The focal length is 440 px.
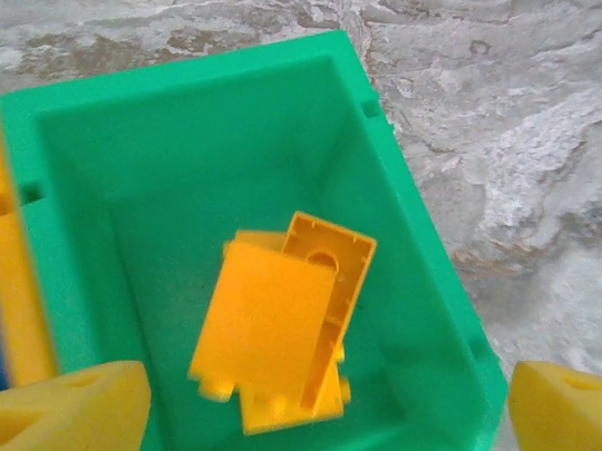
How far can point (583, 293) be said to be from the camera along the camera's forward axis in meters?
0.23

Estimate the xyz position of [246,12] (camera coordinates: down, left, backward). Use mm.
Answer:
(-123, 31, -253)

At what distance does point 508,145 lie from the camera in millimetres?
253

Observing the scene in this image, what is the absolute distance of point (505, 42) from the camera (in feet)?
0.90

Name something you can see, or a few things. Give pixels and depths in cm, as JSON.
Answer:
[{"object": "green bin", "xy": [406, 177], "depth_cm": 15.0}]

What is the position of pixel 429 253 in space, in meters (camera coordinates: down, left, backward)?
(0.009, -0.043, -0.144)

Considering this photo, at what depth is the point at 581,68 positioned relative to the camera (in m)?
0.28

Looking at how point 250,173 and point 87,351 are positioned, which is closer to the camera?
point 87,351

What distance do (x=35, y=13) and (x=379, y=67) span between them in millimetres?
188

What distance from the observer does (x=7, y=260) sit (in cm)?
12.6

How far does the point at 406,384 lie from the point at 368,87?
12.6 cm

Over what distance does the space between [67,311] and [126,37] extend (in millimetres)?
172

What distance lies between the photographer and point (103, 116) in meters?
0.15

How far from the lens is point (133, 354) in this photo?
162mm

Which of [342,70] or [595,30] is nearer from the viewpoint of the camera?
[342,70]

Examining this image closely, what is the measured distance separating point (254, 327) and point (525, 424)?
7.0cm

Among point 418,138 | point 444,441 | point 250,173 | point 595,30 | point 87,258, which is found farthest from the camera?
point 595,30

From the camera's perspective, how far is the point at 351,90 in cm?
15.6
